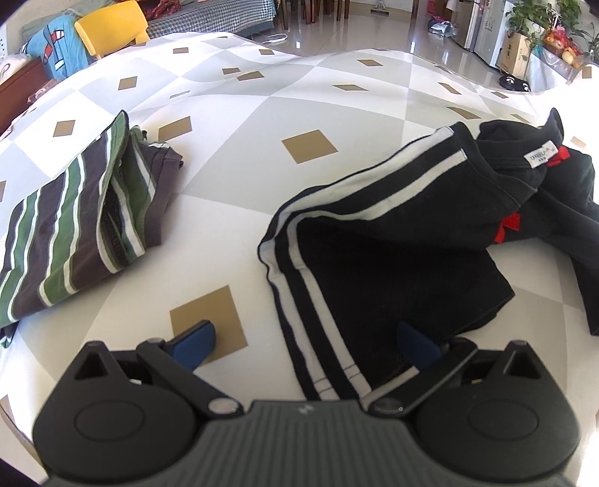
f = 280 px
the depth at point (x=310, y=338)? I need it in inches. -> 5.9 in.
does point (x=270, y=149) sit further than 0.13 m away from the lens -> yes
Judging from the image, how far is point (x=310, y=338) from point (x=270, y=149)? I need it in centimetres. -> Around 18.3 cm, point to point.
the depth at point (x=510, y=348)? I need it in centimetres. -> Estimated at 7.3 cm.
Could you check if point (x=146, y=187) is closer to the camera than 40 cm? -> yes
